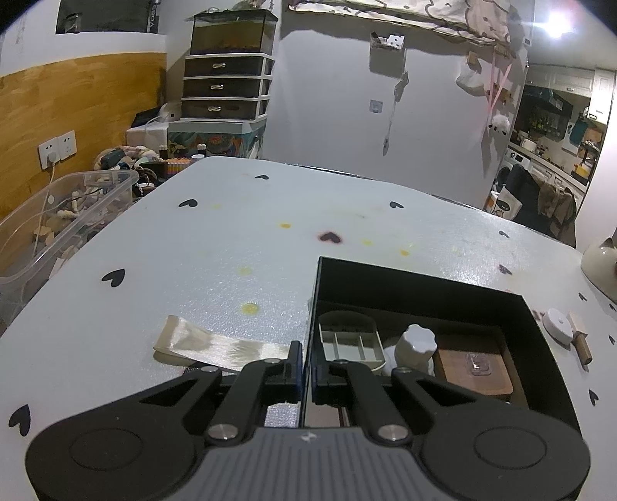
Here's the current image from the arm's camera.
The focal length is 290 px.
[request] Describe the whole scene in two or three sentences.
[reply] A black gripper reaches in from the bottom of the view over a dark open box holding a few small items, on a pale table printed with dark hearts. A pale strip lies on the table beside the box, and a clear plastic bin sits at the left. Behind the table are a stack of drawers against a light wall and, on the right, an opening to a kitchen area.
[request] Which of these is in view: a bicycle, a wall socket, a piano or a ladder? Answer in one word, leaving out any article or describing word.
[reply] socket
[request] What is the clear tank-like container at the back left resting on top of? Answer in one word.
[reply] drawers
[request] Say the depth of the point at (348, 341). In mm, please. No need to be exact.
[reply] 222 mm
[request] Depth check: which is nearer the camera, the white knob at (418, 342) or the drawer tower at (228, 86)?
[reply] The white knob
